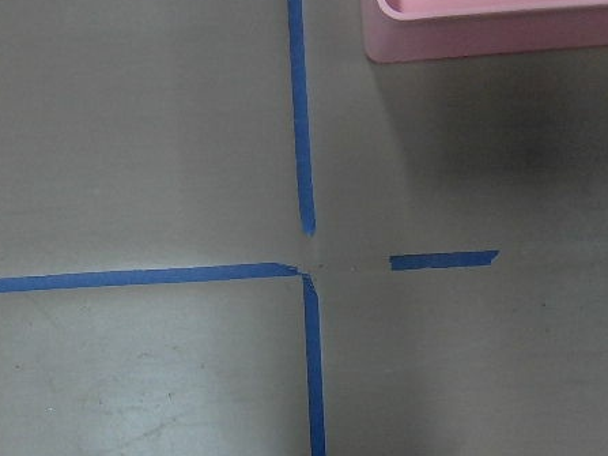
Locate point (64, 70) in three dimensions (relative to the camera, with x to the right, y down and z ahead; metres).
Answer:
(-0.170, -0.112, 0.444)

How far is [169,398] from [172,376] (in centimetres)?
1.6

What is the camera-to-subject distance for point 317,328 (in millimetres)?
443

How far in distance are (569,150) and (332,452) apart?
0.879 ft

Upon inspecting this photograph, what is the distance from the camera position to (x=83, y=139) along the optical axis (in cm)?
44.2

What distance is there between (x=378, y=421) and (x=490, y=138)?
21.3 cm

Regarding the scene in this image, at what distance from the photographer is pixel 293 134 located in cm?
45.0

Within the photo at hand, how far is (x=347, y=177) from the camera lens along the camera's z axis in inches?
17.71

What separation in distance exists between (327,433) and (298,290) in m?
0.103

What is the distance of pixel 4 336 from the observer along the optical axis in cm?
43.1

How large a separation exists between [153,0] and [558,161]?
0.306 m

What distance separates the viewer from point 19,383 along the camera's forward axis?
1.409 ft

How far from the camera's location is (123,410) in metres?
0.432

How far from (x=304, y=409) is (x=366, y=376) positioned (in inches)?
1.95

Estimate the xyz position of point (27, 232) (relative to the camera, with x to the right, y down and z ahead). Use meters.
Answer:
(-0.196, 0.003, 0.436)

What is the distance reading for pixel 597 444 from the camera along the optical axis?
0.448m

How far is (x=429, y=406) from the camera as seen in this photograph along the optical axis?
443 mm

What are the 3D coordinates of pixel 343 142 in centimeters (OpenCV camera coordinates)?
(2.7, -6.0, 45.1)
